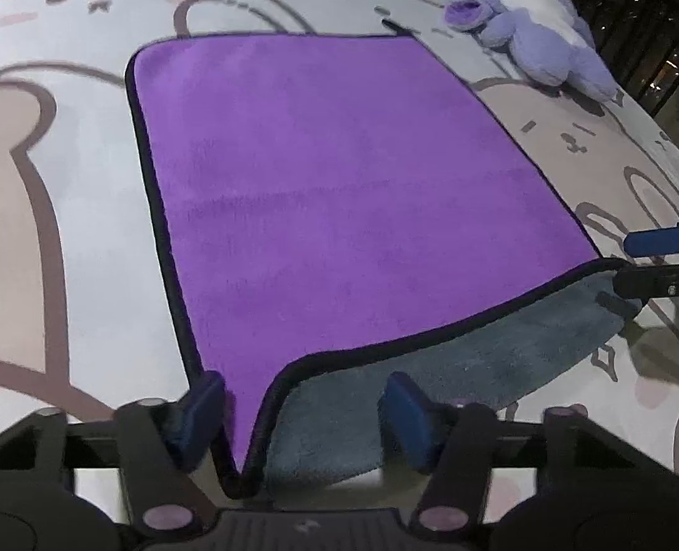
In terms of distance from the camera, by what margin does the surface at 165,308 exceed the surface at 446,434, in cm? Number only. 10.1
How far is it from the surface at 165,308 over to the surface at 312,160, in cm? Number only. 12.8
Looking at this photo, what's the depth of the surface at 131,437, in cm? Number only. 8.3
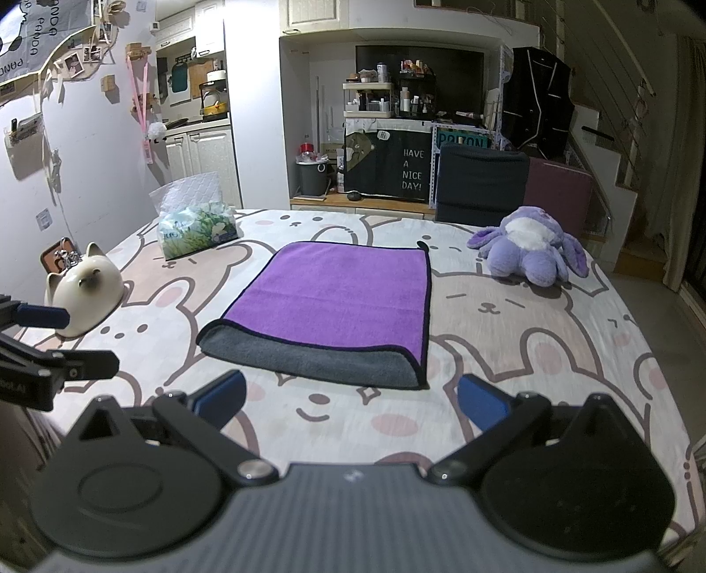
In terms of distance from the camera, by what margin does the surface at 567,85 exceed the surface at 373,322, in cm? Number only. 89.8
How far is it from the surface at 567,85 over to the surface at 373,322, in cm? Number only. 205.3
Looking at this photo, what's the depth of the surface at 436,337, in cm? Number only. 42.9
